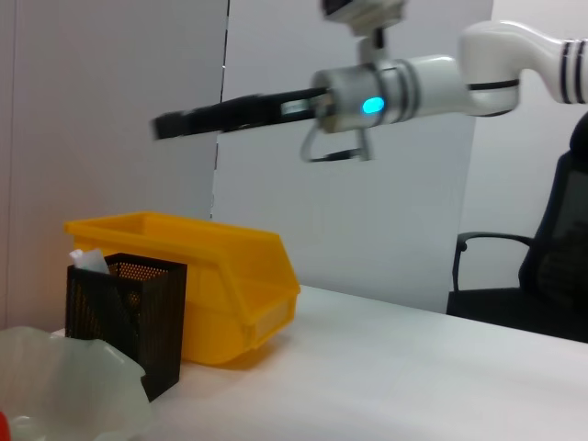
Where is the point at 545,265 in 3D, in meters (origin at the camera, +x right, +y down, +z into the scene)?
(0.980, 0.165, 2.147)

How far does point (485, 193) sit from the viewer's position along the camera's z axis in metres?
2.459

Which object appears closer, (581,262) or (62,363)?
(62,363)

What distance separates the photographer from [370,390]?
0.537 metres

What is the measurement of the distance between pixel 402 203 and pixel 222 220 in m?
0.296

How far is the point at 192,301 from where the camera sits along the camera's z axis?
0.534 metres

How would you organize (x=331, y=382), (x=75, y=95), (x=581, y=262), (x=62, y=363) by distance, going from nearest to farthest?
(x=62, y=363) → (x=331, y=382) → (x=75, y=95) → (x=581, y=262)

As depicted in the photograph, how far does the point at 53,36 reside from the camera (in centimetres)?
58.9

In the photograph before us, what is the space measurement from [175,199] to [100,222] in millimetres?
227

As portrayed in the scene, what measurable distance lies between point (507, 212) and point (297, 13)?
6.031 ft

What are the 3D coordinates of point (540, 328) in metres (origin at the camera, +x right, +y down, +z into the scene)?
(0.794, 0.333, 1.771)

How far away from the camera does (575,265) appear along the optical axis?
2.060 meters

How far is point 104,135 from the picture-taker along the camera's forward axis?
0.677m

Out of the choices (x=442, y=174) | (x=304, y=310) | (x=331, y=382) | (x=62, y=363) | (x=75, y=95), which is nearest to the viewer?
(x=62, y=363)

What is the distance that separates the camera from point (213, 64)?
2.878 ft

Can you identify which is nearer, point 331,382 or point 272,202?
point 331,382

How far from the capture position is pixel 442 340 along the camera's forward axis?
0.701 meters

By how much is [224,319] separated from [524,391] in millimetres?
313

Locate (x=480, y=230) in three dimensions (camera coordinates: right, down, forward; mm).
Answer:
(853, 34, 2490)

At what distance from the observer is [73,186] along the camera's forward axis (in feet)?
2.109

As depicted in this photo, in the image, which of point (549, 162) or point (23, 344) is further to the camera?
point (549, 162)

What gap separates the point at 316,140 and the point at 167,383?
0.502 metres

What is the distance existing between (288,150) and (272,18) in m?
0.204
